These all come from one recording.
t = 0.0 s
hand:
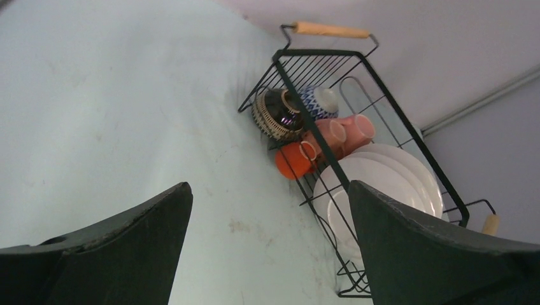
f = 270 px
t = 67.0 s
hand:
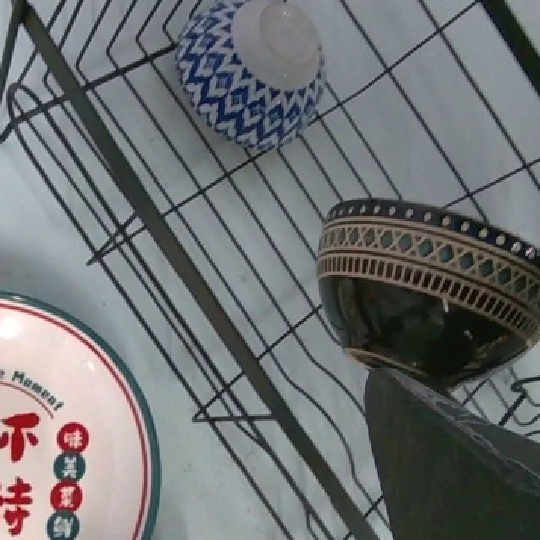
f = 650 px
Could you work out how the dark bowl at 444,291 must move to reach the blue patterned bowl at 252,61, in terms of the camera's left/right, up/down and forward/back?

left: 57 mm; up: 156 mm; forward: 175 mm

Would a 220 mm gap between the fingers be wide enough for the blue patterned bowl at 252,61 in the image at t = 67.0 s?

yes

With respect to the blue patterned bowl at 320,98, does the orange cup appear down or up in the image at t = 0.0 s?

down

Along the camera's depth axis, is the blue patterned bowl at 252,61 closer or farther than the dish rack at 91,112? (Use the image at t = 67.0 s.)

farther

